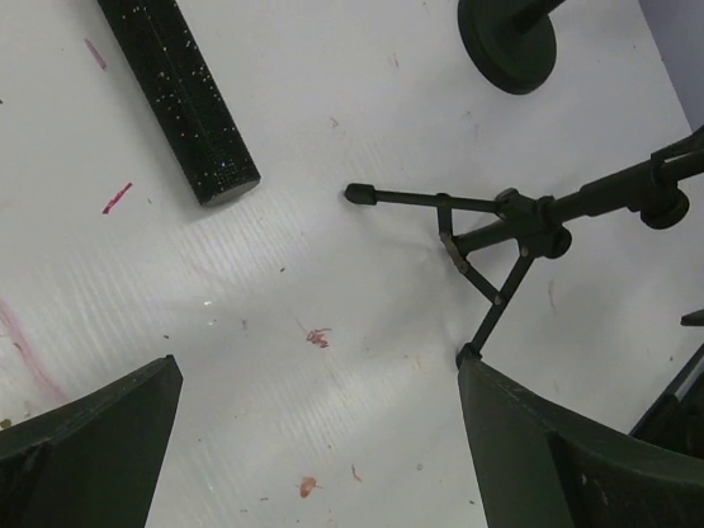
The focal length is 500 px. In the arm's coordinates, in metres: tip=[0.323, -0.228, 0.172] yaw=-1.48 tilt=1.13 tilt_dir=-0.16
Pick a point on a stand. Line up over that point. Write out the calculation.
Stand: pixel (645, 189)
Going straight down, the gripper lands at: (201, 391)
Offset right in the image ≈ 0.173 m
Offset up in the image ≈ 0.094 m
Image right, in the arm's axes = (cos(yaw), sin(yaw)) = (cos(-1.48), sin(-1.48)) = (0.091, -0.996)
Image up, in the arm's axes = (-sin(yaw), cos(yaw)) = (0.996, 0.091)
Move = offset right × image right + offset up × image up = 0.173 × (0.091, -0.996) + 0.094 × (0.996, 0.091) = (0.109, -0.164) m
Goal = tip + move = (0.323, -0.228) + (0.109, -0.164) = (0.432, -0.392) m
Length of the move = √(0.109² + (-0.164)²) = 0.197 m
Lined up before the move (within 0.02 m)? 0.197 ≥ 0.02, so no
